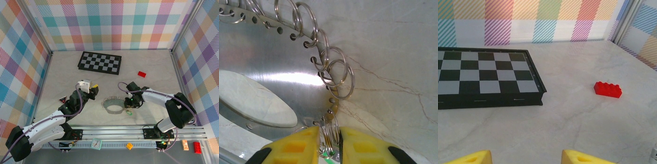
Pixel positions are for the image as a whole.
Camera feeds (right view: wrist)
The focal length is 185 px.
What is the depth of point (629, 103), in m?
0.476
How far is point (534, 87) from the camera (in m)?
0.397
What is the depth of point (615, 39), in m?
0.838
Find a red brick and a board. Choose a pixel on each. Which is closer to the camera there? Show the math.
Red brick: at (607, 89), depth ≈ 47.8 cm
Board: at (457, 78), depth ≈ 38.2 cm
Comparison: 38.2 < 47.8
Closer: board
